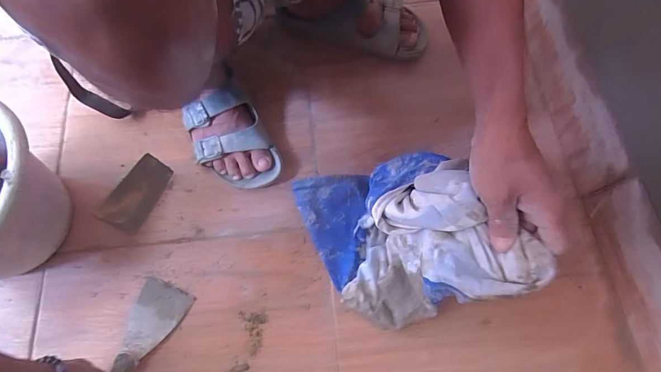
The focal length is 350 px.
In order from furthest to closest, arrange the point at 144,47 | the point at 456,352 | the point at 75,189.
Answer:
the point at 75,189, the point at 456,352, the point at 144,47

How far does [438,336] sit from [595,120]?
14.09 inches

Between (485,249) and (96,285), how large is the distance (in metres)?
0.493

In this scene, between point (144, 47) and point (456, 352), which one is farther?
point (456, 352)

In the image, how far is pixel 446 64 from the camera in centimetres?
61.8

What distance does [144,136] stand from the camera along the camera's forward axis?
1.809 feet

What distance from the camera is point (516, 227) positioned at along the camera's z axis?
314 mm

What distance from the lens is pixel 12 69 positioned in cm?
58.0

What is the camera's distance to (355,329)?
46.4cm

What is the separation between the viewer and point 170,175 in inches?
20.61

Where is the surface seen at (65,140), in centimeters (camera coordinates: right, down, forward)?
(-41.5, -7.1, 54.4)

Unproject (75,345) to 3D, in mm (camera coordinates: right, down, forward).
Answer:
(-328, 206, 442)

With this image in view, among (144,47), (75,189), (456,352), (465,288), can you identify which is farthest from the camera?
(75,189)

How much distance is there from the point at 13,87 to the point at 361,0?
1.907 ft

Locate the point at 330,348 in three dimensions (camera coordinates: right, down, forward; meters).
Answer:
(0.000, 0.213, 0.453)

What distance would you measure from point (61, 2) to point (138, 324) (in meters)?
0.418

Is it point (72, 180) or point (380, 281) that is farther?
point (72, 180)

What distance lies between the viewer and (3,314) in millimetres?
457

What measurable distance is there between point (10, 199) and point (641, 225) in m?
0.707

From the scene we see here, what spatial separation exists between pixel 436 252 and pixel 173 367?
35.6 centimetres

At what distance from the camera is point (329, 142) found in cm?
55.8

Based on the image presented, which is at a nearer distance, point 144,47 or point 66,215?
point 144,47

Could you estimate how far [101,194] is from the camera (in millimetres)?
514
